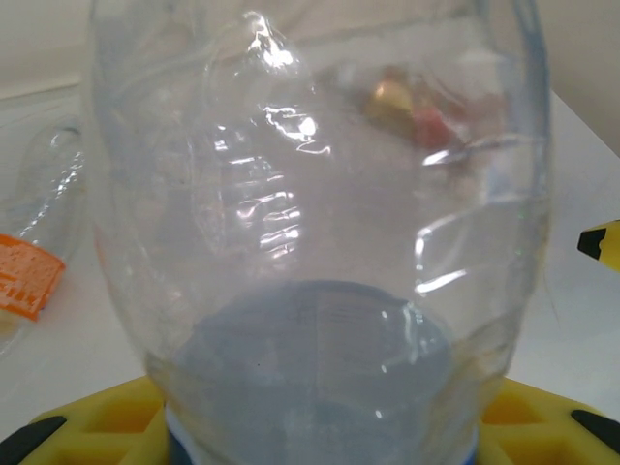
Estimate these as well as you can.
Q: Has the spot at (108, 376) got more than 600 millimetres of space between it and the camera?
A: Nope.
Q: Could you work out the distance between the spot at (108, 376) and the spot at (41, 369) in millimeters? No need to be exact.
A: 50 millimetres.
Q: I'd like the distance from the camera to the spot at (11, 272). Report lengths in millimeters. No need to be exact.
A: 268 millimetres.
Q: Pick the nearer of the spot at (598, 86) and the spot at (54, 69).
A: The spot at (54, 69).
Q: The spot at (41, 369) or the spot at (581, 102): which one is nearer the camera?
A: The spot at (41, 369).
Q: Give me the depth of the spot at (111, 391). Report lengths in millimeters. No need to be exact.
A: 72 millimetres.
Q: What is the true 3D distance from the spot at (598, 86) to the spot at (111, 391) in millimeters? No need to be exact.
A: 794 millimetres.
